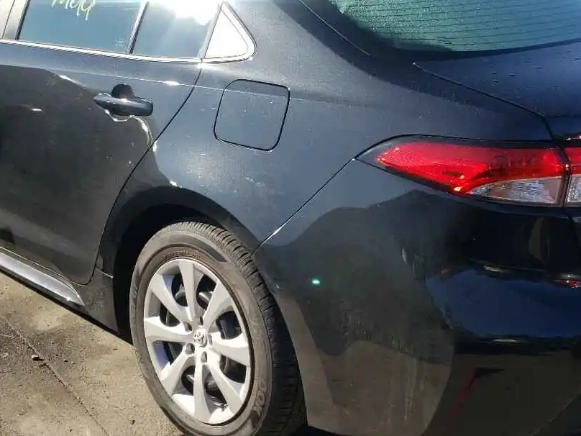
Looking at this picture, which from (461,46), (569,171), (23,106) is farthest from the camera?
(23,106)

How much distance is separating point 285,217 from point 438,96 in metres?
0.53

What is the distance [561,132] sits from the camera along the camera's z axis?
7.21 ft

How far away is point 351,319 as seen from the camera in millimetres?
2366

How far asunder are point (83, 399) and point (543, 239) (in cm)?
178

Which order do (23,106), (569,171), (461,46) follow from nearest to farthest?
(569,171) < (461,46) < (23,106)

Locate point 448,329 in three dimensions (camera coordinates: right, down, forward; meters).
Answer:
(0.39, 0.27, 2.22)

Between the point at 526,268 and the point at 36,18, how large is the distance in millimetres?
2113

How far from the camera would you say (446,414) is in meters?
2.32

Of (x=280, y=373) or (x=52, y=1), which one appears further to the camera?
(x=52, y=1)

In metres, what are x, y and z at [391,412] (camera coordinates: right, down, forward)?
(0.27, 0.51, 2.41)

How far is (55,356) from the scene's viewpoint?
3.47 m

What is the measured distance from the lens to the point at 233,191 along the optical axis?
8.32ft

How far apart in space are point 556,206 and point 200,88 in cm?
111

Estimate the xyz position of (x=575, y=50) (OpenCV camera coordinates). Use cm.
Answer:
(87, -52, 271)

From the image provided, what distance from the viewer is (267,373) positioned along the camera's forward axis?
259cm

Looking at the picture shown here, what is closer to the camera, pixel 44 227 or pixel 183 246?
pixel 183 246

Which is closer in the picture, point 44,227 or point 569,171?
point 569,171

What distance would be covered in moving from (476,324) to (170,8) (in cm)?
146

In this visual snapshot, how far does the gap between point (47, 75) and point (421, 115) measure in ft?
5.00

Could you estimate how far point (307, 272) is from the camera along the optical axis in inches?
94.9

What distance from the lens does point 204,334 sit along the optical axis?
2.78 m

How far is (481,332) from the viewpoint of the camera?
2.20m
